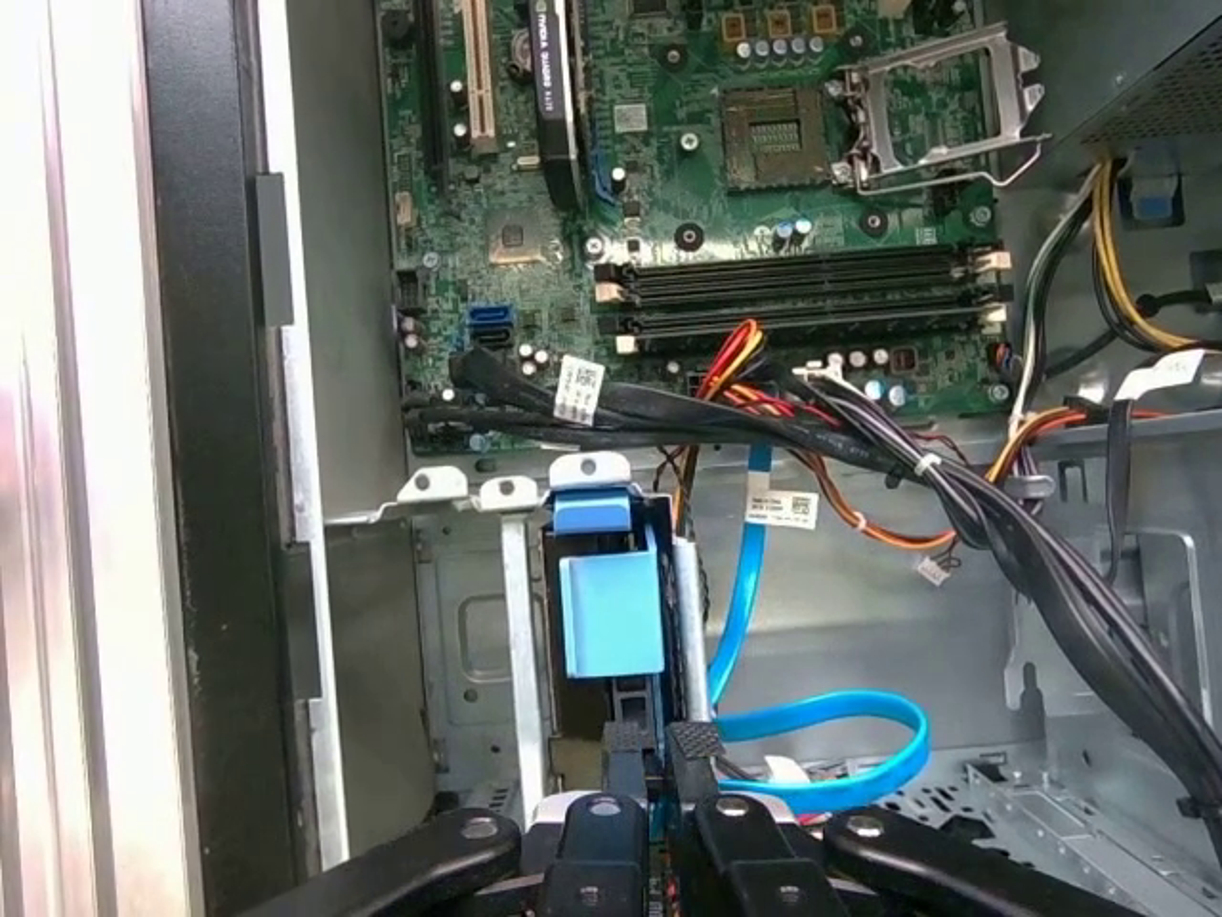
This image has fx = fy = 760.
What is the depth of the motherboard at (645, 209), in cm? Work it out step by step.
Real size ≈ 24.2 cm
Edges: (392, 209), (993, 209)
Apparent size = 993 - 392 = 601 px
Distance from the camera = focal length * real size / apparent size = 760 * 24.2 / 601 = 30.6 cm
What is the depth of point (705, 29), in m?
0.31
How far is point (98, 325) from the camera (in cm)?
32.9
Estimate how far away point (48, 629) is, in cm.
32.7
